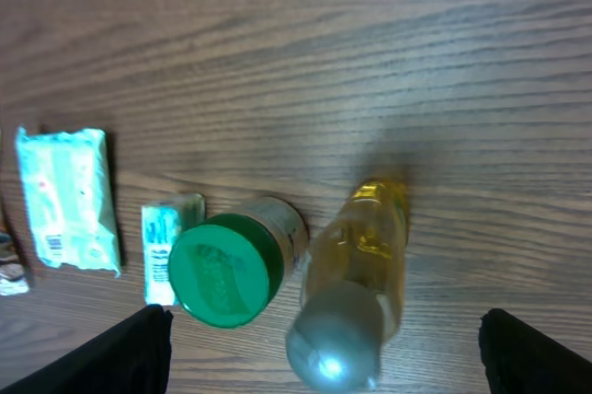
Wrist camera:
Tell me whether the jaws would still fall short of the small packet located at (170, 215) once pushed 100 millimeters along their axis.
yep
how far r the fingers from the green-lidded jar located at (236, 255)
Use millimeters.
120
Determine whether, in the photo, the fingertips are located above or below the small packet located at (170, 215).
below
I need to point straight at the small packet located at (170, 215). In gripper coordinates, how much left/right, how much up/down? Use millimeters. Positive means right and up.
-115, -44
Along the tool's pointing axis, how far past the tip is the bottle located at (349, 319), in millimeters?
13
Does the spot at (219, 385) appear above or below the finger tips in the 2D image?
below
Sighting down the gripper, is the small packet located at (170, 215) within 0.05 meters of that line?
nope
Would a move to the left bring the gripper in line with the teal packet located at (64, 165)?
yep
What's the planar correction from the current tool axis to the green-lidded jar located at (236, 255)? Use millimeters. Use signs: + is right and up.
-56, -43
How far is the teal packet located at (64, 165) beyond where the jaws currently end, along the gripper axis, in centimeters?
19.3
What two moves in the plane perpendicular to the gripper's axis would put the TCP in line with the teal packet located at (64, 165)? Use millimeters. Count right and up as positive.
-218, -25
